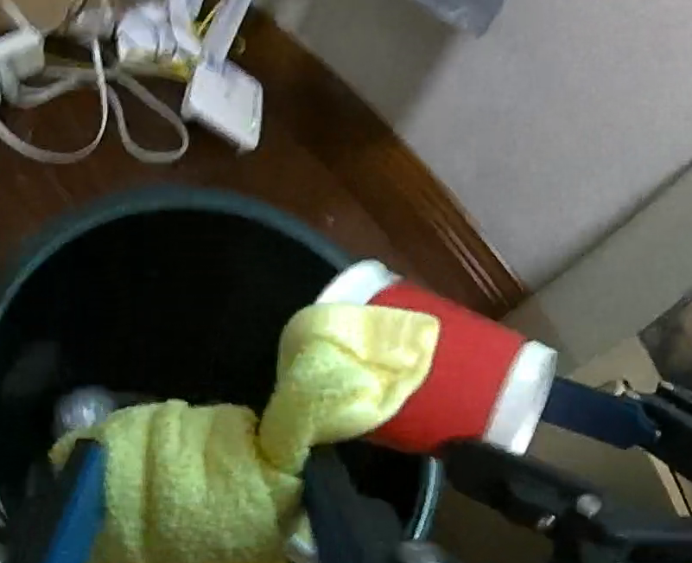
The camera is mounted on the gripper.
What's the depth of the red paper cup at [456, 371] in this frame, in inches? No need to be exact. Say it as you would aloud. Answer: six inches
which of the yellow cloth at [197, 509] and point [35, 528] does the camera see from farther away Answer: the yellow cloth at [197, 509]
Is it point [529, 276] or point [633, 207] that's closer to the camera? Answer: point [633, 207]
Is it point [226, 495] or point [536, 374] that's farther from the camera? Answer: point [536, 374]
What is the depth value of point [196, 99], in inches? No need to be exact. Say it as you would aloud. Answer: twenty-five inches
